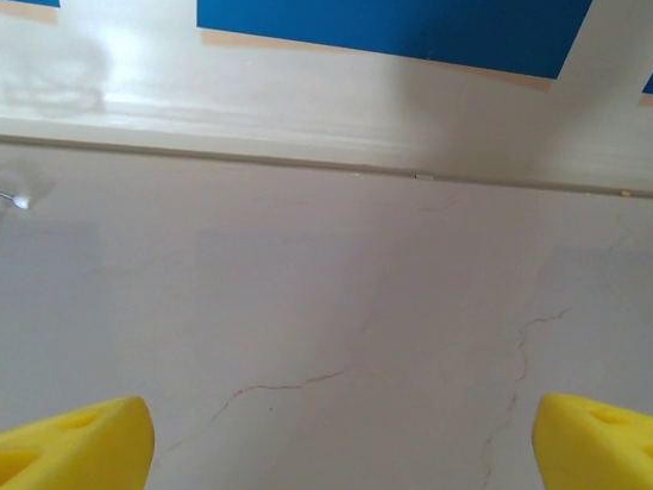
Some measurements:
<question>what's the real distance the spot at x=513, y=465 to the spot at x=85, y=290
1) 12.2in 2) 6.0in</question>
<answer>1</answer>
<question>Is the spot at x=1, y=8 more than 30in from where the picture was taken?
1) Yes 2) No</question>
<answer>2</answer>
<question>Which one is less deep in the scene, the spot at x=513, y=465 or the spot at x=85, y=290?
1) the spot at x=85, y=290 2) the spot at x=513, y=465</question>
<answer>2</answer>
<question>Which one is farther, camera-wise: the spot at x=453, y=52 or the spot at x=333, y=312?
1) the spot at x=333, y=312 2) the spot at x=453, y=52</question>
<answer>2</answer>
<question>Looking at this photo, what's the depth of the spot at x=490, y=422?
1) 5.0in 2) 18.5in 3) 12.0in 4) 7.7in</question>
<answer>3</answer>
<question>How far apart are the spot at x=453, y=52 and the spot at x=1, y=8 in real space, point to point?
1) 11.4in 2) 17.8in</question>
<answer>2</answer>
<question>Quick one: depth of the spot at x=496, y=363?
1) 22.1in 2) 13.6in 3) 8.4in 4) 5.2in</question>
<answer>2</answer>
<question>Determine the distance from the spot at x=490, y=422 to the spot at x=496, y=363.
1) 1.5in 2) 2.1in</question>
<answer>2</answer>
